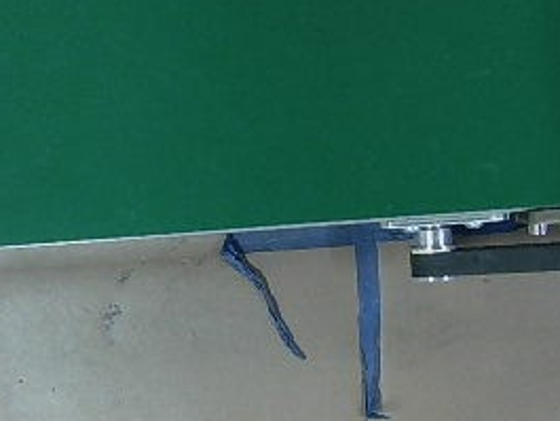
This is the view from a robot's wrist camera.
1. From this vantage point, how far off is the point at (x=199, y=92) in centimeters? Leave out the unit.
38.0
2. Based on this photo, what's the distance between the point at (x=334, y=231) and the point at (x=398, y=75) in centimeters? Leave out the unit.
9.6
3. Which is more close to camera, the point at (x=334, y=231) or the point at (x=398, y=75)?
point at (x=398, y=75)
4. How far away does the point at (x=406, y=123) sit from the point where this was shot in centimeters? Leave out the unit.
37.8
